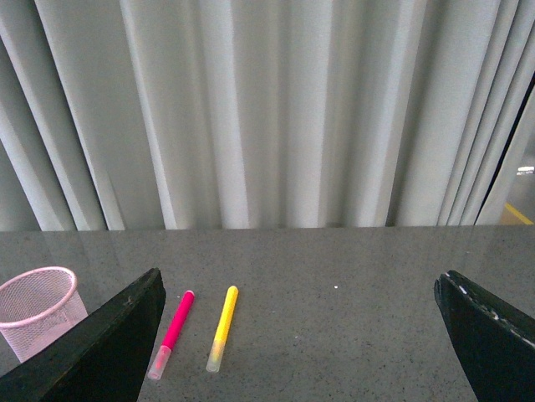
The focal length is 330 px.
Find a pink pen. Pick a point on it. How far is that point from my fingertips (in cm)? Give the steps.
Where the fingertips would meet: at (294, 280), depth ≈ 10.0 cm
Pink pen: at (168, 343), depth ≈ 41.0 cm
Ahead = object depth - fingertip depth = 41.0 - 10.0 = 31.0 cm
Right of the fingertips ≈ -13.1 cm
Down from the fingertips ≈ 14.9 cm
Total distance = √(ahead² + right² + down²) = √(31.0² + (-13.1)² + 14.9²) = 36.8 cm
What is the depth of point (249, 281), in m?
0.523
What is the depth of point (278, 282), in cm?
51.9
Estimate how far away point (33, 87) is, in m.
0.503
